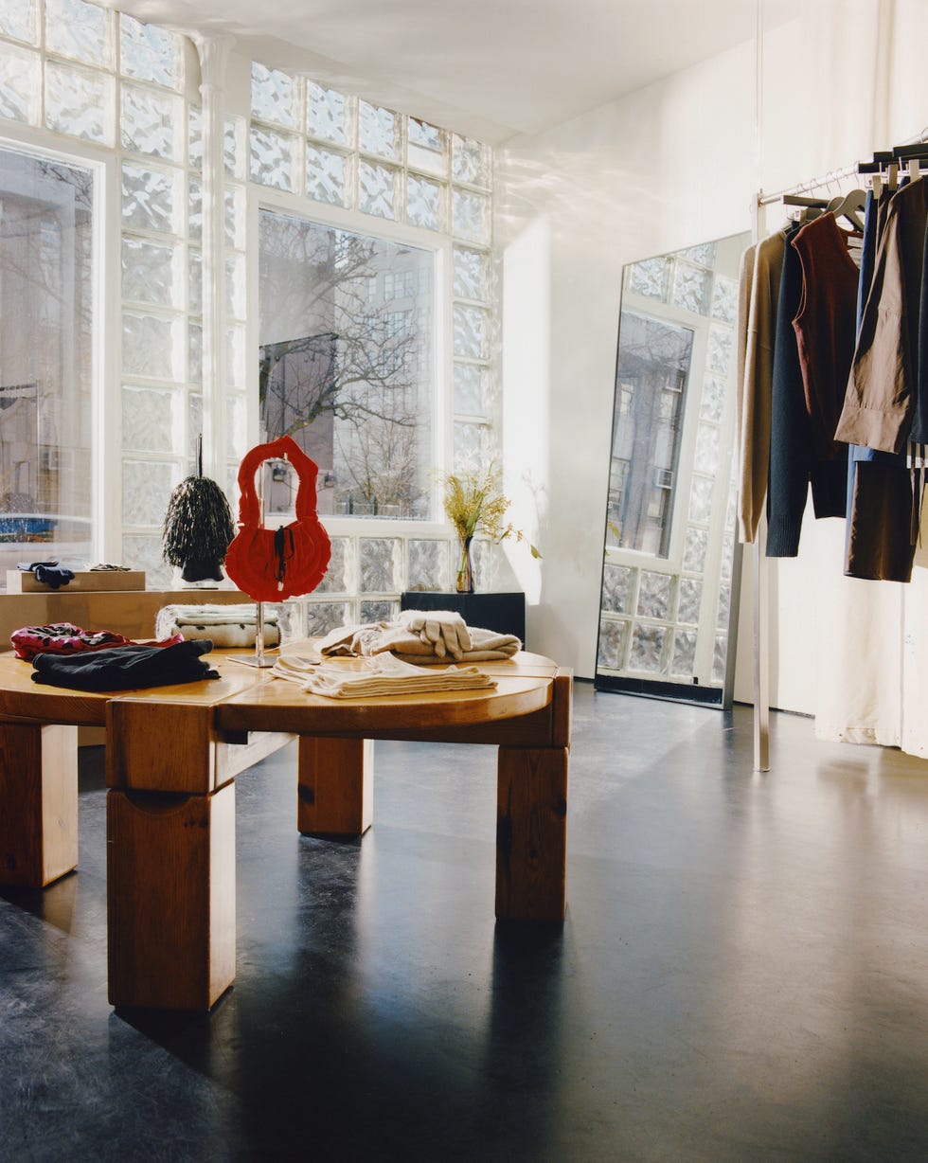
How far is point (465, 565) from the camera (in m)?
5.824
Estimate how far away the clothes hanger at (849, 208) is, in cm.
325.0
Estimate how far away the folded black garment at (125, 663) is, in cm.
185.3
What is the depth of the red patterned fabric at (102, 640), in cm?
216.6
